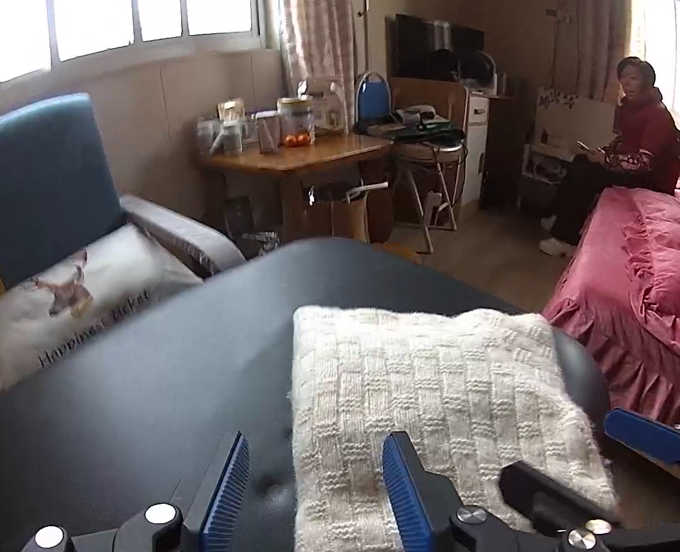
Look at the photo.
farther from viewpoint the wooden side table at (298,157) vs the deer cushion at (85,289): The wooden side table.
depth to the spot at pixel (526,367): 11in.
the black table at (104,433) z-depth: 13in.
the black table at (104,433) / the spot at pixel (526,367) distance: 16in.
